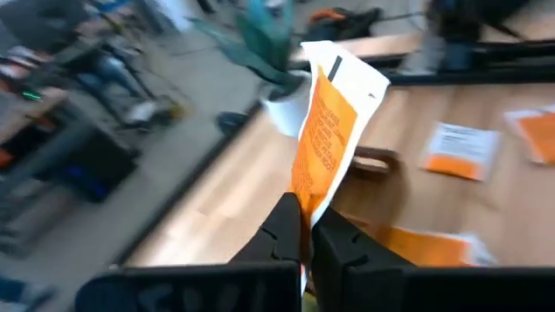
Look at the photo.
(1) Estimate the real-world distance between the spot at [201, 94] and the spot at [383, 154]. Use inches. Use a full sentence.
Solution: The vector from the spot at [201, 94] to the spot at [383, 154] has a length of 128.5 in.
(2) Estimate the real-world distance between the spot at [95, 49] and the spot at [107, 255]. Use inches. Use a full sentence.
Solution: The vector from the spot at [95, 49] to the spot at [107, 255] has a length of 83.1 in.
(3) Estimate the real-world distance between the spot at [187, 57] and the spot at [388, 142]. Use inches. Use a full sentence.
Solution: The vector from the spot at [187, 57] to the spot at [388, 142] has a length of 179.9 in.
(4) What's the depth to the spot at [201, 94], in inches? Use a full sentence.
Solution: In this image, the depth of the spot at [201, 94] is roughly 131.0 in.
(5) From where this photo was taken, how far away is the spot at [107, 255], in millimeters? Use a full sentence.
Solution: Along the camera's viewing axis, the spot at [107, 255] is 1964 mm out.
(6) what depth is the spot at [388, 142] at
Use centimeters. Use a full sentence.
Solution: The range from the camera to the spot at [388, 142] is 40.3 cm.
